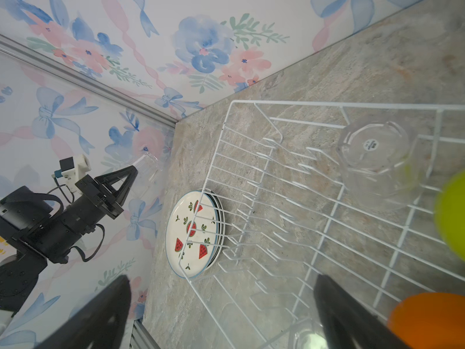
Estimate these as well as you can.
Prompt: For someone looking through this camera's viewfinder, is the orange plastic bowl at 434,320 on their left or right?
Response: right

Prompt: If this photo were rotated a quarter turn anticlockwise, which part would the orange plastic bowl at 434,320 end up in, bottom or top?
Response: top

